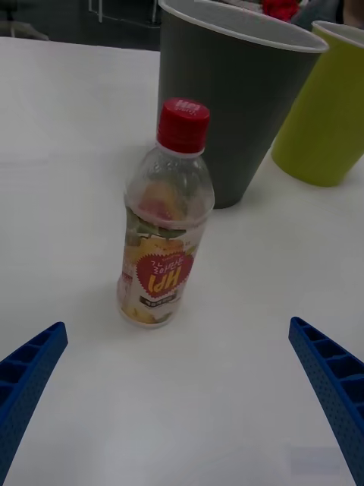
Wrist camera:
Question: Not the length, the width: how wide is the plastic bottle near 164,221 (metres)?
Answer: Best guess: 0.064 metres.

